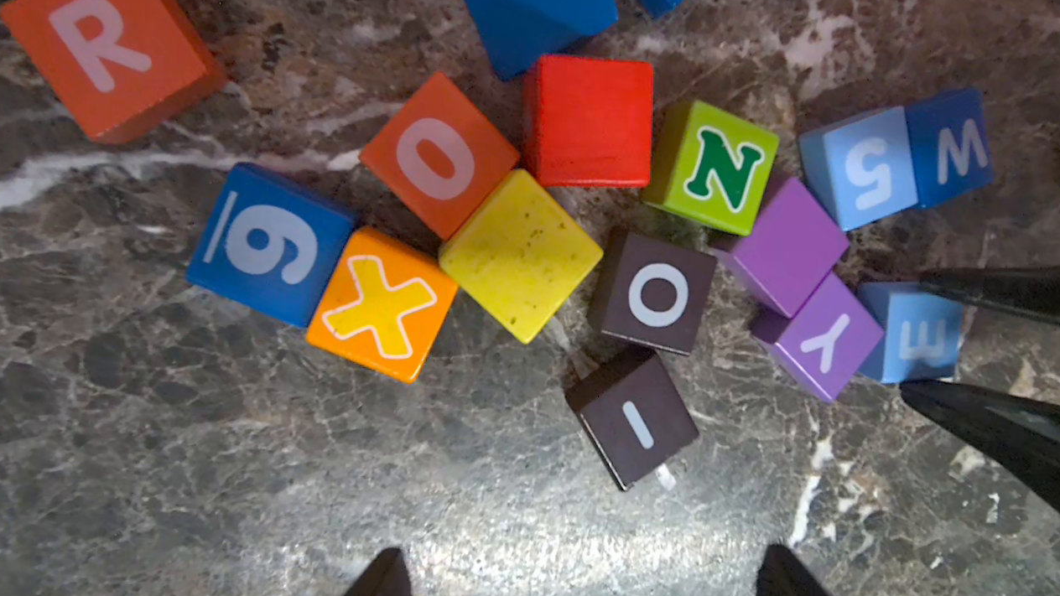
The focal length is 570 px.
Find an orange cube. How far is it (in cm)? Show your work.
Position in the image: (435, 154)
Opposite edges: (400, 199), (482, 115)
Apparent size = √((482 − 400)² + (199 − 115)²) = 117 px
Physical size ≈ 2.9 cm
Depth = focal length × physical size ÷ apparent size = 570 × 2.9 ÷ 117 = 14.1 cm
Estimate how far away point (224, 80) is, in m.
0.143
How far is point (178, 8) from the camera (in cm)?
13.4
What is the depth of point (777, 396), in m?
0.196
